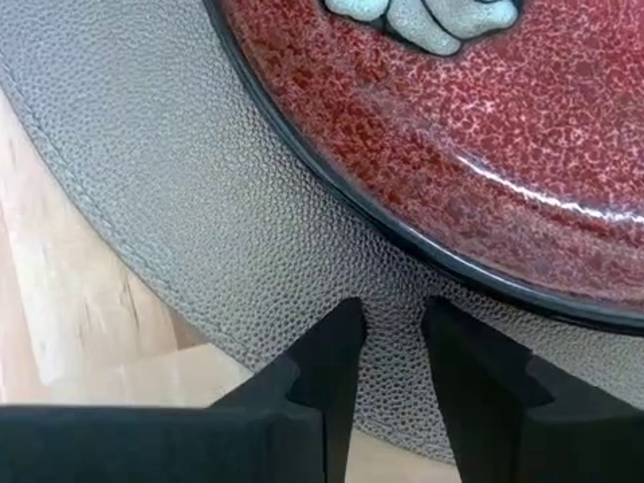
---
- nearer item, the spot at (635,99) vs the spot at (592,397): The spot at (592,397)
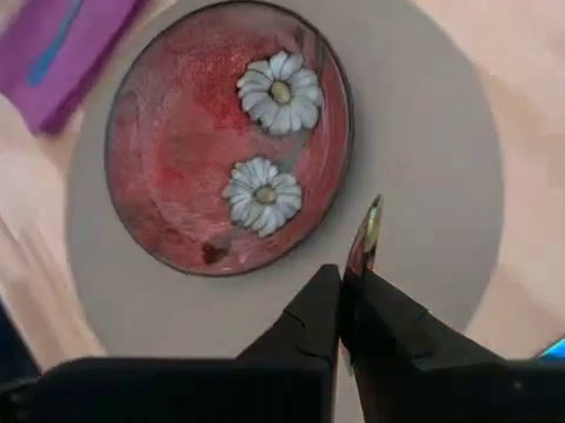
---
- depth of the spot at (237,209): 0.298 m
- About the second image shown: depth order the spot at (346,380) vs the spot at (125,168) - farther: The spot at (125,168)
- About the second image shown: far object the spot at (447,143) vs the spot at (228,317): The spot at (228,317)
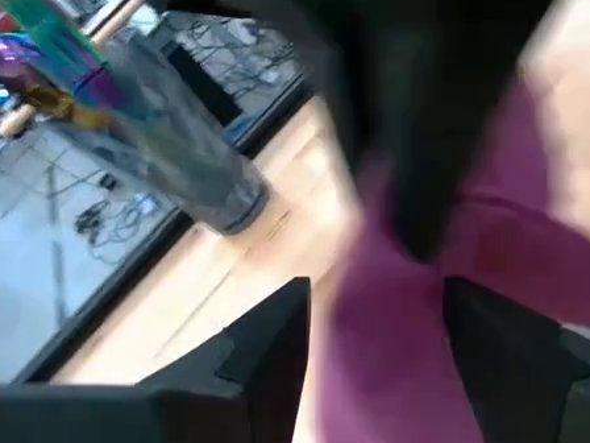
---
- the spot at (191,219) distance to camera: 0.429 m
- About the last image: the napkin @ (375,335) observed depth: 0.111 m
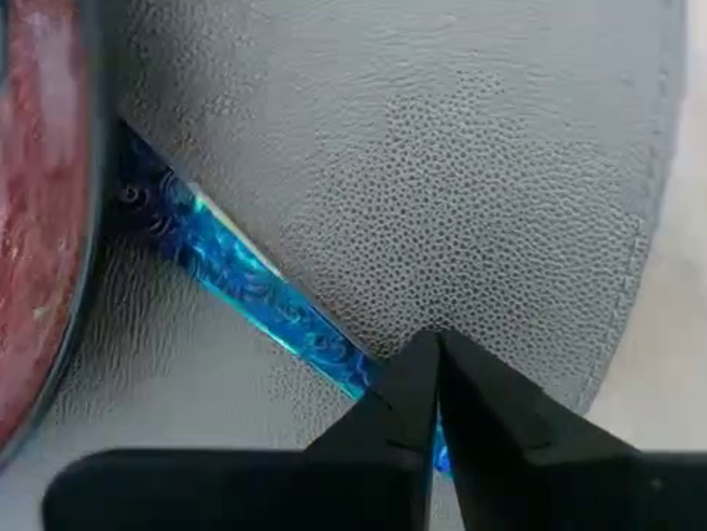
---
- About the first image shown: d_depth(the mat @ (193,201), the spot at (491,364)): 0.039 m
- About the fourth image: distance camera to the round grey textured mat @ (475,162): 0.097 m
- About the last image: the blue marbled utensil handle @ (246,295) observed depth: 0.107 m
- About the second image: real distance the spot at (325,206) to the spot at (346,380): 0.123 m
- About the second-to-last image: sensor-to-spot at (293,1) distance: 0.097 m
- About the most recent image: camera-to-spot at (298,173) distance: 0.101 m
